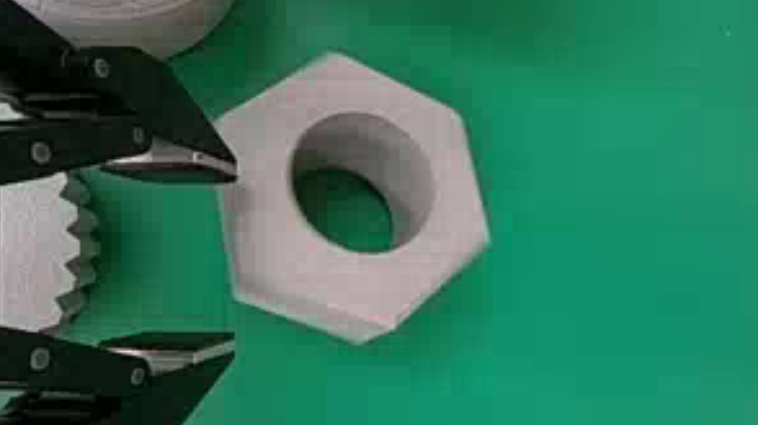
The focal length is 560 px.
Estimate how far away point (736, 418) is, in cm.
36.2
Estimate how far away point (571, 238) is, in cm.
29.8
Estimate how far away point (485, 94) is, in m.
0.273
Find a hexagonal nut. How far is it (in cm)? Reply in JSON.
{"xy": [339, 119], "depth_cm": 20.2}
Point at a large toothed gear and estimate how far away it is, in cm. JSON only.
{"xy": [50, 248], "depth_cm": 15.4}
